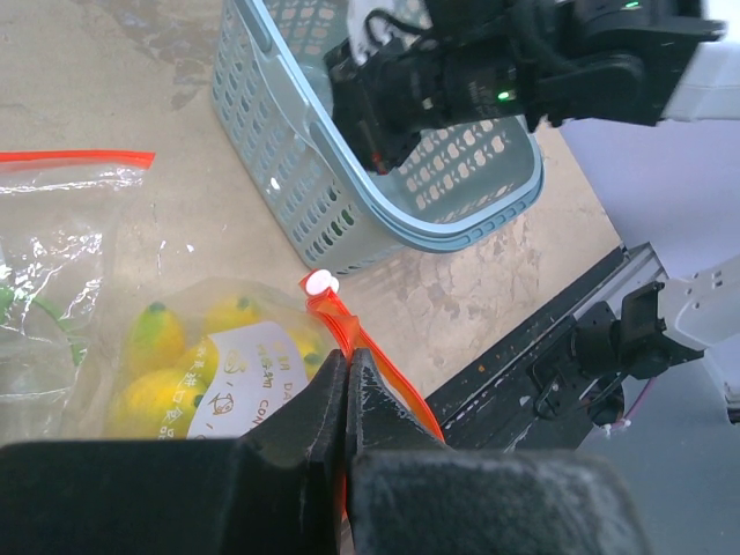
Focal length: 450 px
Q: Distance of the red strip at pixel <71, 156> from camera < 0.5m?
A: Yep.
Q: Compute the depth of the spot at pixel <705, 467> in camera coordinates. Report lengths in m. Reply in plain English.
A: From the viewpoint of this photo, the spot at pixel <705, 467> is 0.64m away.
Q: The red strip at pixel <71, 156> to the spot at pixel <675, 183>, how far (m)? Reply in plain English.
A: The estimated distance from the spot at pixel <675, 183> to the red strip at pixel <71, 156> is 0.78m.
